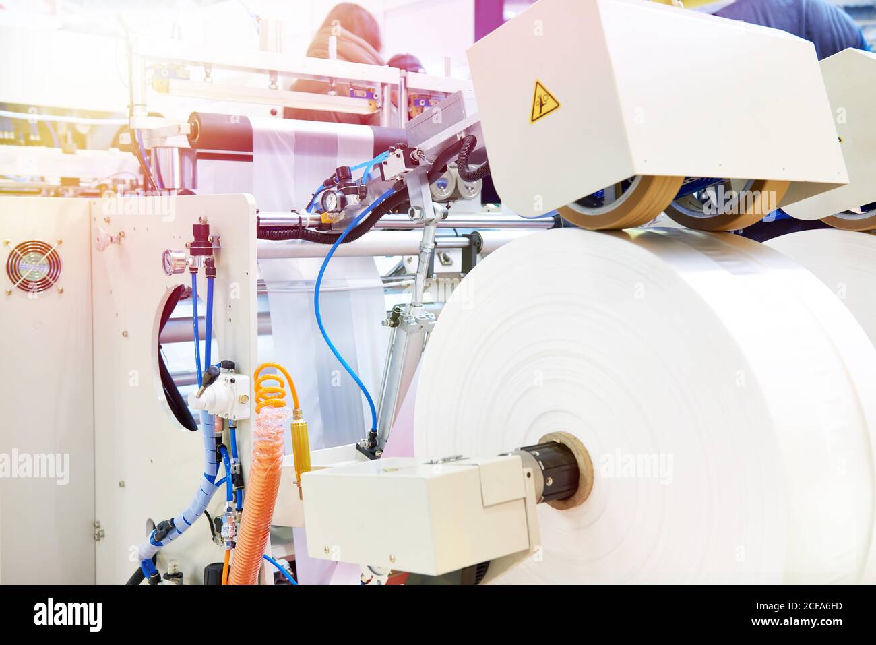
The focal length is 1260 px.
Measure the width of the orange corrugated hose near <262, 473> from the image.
0.05 m
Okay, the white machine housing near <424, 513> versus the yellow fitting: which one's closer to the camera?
The white machine housing
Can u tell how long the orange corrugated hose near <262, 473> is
0.34 m
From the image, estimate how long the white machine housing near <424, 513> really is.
0.26 m
